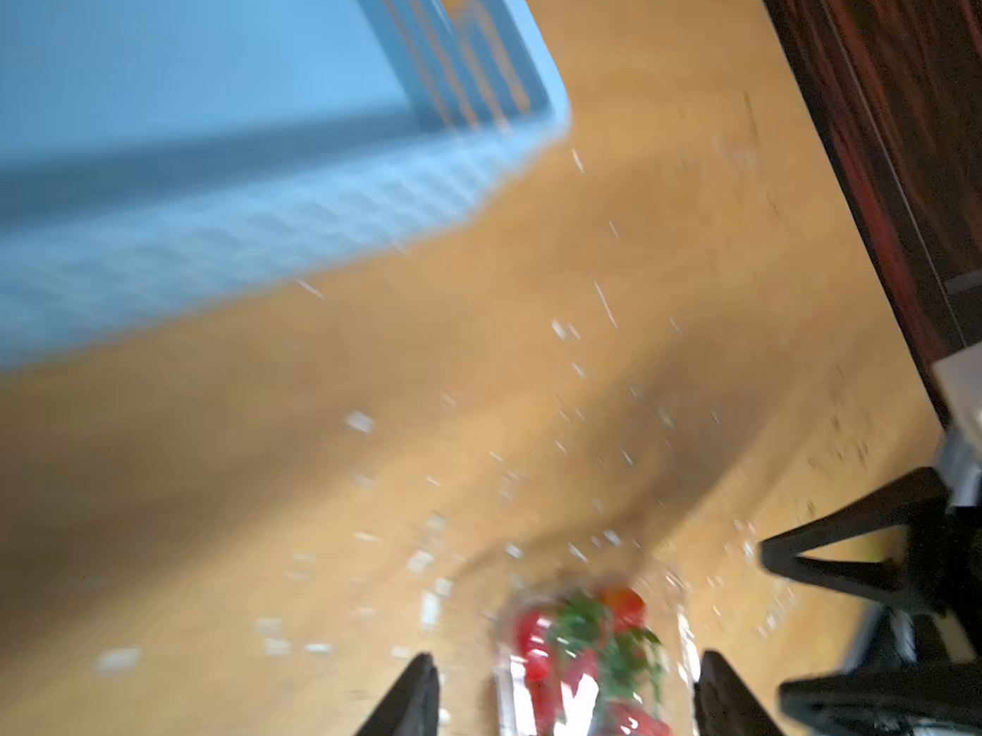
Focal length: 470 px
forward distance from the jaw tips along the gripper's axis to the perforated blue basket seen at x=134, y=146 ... 14.2 cm
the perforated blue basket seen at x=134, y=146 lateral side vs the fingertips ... Left
